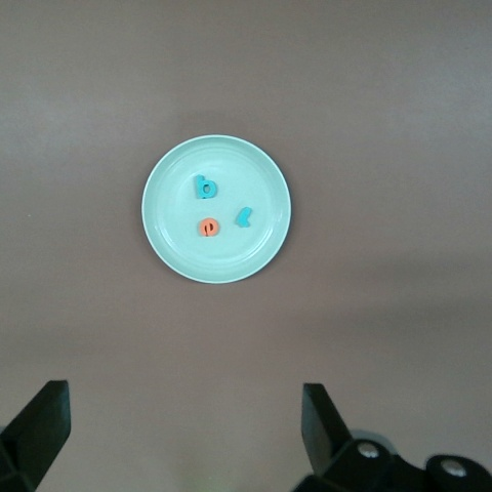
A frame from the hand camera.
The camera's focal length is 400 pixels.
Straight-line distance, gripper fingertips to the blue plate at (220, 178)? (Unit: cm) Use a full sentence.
Measured at the fingertips, my distance to the blue plate at (220, 178) is 40.7 cm.

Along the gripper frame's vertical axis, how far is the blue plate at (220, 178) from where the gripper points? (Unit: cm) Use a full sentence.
The TCP, moving up or down in the end effector's frame to center on the blue plate at (220, 178), needs to go 10.9 cm up.

